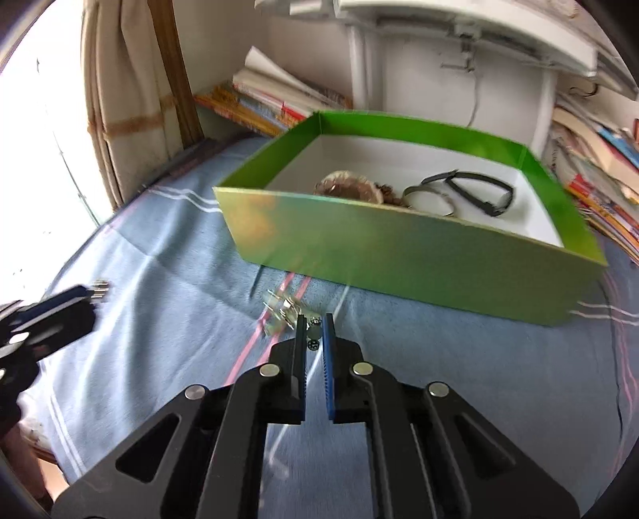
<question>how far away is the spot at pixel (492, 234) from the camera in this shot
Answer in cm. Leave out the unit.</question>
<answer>9.9</answer>
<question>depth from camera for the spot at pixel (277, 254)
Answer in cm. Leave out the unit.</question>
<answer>17.7</answer>
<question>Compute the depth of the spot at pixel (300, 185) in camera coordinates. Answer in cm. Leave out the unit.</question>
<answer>24.0</answer>
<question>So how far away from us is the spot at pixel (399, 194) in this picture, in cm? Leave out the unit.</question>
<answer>24.4</answer>
